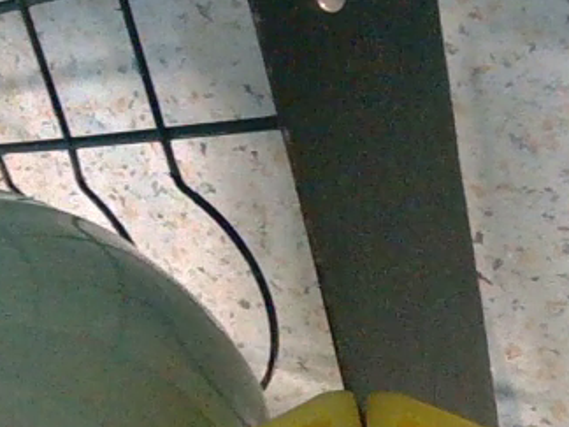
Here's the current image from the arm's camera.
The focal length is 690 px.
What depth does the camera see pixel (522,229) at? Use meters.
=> Looking through the camera, pixel (522,229) is about 0.144m away.
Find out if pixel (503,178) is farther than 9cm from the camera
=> yes
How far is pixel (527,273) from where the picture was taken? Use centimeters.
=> The distance between the lens and pixel (527,273) is 14.8cm.
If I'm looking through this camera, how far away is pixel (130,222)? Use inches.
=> Pixel (130,222) lies at roughly 8.8in from the camera.
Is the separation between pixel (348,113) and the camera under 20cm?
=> yes
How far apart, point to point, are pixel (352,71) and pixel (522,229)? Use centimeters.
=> Between pixel (352,71) and pixel (522,229), the distance is 7.1cm.
